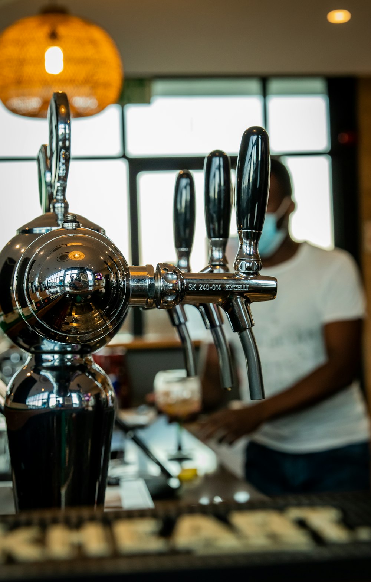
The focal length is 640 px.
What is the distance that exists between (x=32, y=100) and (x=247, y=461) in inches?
64.8

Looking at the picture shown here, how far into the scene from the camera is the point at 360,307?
6.61 ft

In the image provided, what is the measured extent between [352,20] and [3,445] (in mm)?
3685

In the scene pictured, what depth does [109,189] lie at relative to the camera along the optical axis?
5.30 meters

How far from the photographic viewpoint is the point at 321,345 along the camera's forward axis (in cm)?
204

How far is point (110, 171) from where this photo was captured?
209 inches

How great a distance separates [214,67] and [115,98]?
2.54 meters

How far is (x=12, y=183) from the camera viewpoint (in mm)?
5258

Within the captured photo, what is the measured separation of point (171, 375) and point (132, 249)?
3.58 metres

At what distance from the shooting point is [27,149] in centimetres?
529

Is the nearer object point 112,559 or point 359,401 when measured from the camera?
point 112,559

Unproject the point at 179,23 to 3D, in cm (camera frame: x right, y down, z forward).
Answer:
(-4, -168, 399)

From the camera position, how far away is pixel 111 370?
2.05m

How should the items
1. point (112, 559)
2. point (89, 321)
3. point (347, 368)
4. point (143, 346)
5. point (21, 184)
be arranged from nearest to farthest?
point (112, 559) → point (89, 321) → point (347, 368) → point (143, 346) → point (21, 184)

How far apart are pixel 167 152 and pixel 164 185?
282mm

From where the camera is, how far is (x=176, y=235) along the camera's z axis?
713 millimetres

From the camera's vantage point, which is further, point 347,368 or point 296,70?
point 296,70

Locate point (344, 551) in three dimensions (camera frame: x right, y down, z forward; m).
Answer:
(0.10, 0.17, 0.41)

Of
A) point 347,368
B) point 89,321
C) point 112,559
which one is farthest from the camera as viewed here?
point 347,368

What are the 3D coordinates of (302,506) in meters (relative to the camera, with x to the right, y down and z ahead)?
(0.09, 0.17, 0.51)

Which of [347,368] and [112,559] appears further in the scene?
[347,368]

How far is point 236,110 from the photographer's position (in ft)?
18.0

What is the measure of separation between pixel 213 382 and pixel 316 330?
442 millimetres
